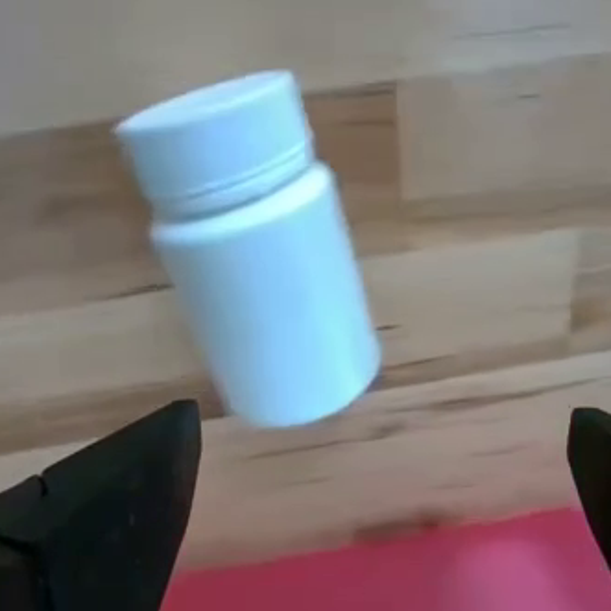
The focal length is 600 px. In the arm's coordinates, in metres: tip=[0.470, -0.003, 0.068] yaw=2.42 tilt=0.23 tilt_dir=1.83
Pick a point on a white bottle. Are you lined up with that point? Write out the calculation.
White bottle: pixel (250, 237)
Going straight down, the gripper lands at: (360, 361)
Offset right in the picture ≈ -0.022 m
Offset up in the picture ≈ 0.031 m
Picture right, in the arm's axes = (cos(yaw), sin(yaw)) = (cos(2.42), sin(2.42)) = (-0.751, 0.661)
Picture up, in the arm's axes = (-sin(yaw), cos(yaw)) = (-0.661, -0.751)
Move = offset right × picture right + offset up × picture up = -0.022 × (-0.751, 0.661) + 0.031 × (-0.661, -0.751) = (-0.004, -0.038) m
Target = tip + move = (0.470, -0.003) + (-0.004, -0.038) = (0.466, -0.041) m
Distance to move = √((-0.004)² + (-0.038)²) = 0.038 m
Lined up (within 0.02 m)? 0.038 ≥ 0.02, so no
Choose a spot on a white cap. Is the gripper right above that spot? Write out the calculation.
White cap: pixel (216, 143)
Going straight down, the gripper lands at: (360, 361)
Offset right in the picture ≈ -0.027 m
Offset up in the picture ≈ 0.048 m
Picture right, in the arm's axes = (cos(yaw), sin(yaw)) = (cos(2.42), sin(2.42)) = (-0.751, 0.661)
Picture up, in the arm's axes = (-sin(yaw), cos(yaw)) = (-0.661, -0.751)
Move = offset right × picture right + offset up × picture up = -0.027 × (-0.751, 0.661) + 0.048 × (-0.661, -0.751) = (-0.011, -0.054) m
Target = tip + move = (0.470, -0.003) + (-0.011, -0.054) = (0.459, -0.057) m
Distance to move = √((-0.011)² + (-0.054)²) = 0.055 m
Lined up (within 0.02 m)? 0.055 ≥ 0.02, so no
